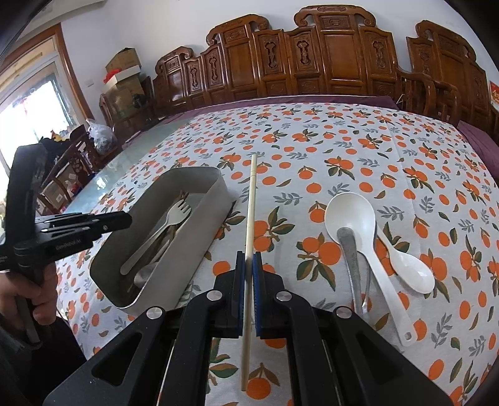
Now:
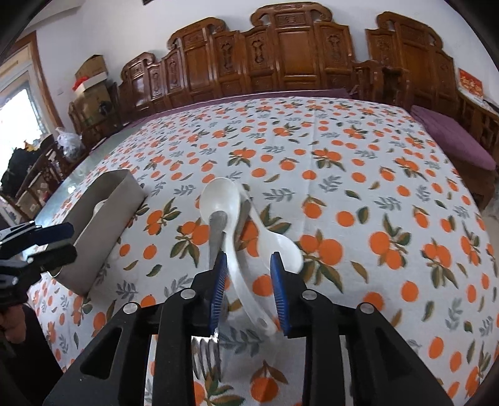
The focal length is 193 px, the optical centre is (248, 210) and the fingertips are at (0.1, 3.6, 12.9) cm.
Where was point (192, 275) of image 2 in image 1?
[332, 300]
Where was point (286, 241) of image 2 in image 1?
[415, 261]
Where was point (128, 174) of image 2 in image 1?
[218, 172]
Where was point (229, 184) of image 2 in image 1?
[360, 199]
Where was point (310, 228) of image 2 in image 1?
[424, 247]
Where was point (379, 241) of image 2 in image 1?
[465, 259]
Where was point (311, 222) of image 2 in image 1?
[423, 241]
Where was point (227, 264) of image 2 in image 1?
[379, 284]
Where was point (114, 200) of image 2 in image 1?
[207, 203]
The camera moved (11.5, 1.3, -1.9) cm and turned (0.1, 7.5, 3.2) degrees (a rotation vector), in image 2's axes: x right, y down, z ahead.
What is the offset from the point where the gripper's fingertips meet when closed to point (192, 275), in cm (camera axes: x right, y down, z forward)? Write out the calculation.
In image 1: (332, 300)
Lens distortion: too large to triangulate
Depth by eye ~ 17.7 cm
Right of the camera ~ -5.5 cm
Down from the camera ~ 6.4 cm
From the fingertips = (right, down, depth) - fingertips = (-5.5, 6.4, 17.7) - (0.1, 3.6, 12.9) = (-5.6, 2.8, 4.8) cm
Would closing now pinch that exact spot? no
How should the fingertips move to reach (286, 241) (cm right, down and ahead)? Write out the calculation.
In image 1: (415, 261)
Lens distortion: too large to triangulate
Depth by eye ~ 17.0 cm
Right of the camera = (x - centre x) * depth / focal length = (286 - 248) * 17.0 / 193 = 3.3 cm
Down from the camera = (y - centre y) * depth / focal length = (241 - 210) * 17.0 / 193 = 2.7 cm
From the fingertips = (right, down, depth) - fingertips = (3.3, 2.7, 17.0) - (0.1, 3.6, 12.9) = (3.2, -0.9, 4.1) cm
Would closing now pinch that exact spot? no
